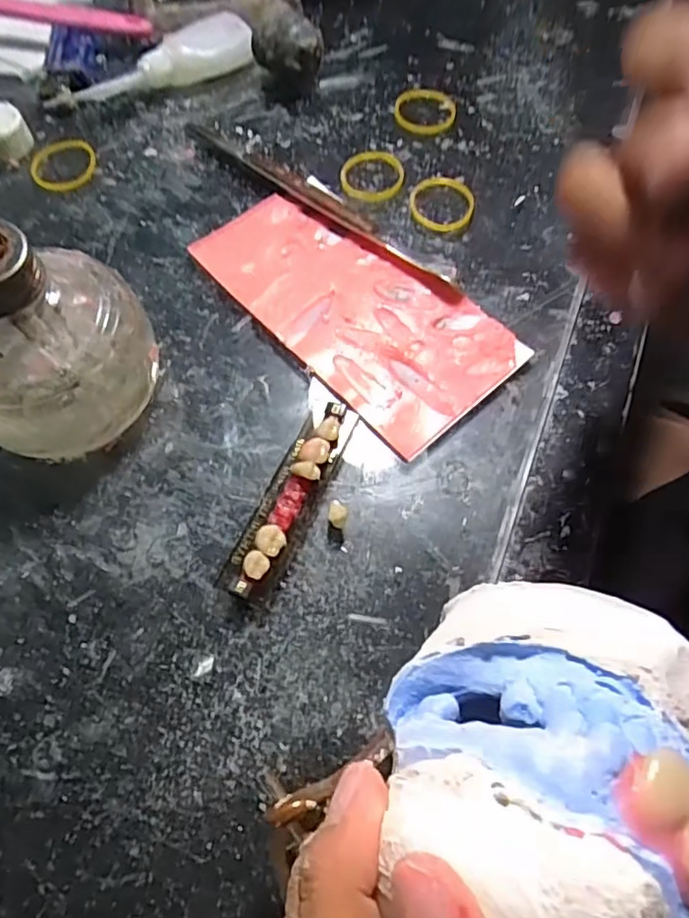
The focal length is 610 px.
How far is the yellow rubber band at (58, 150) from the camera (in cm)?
31.0
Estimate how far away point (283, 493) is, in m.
0.222
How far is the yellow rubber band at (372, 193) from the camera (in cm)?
30.5
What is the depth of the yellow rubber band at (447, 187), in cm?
29.6
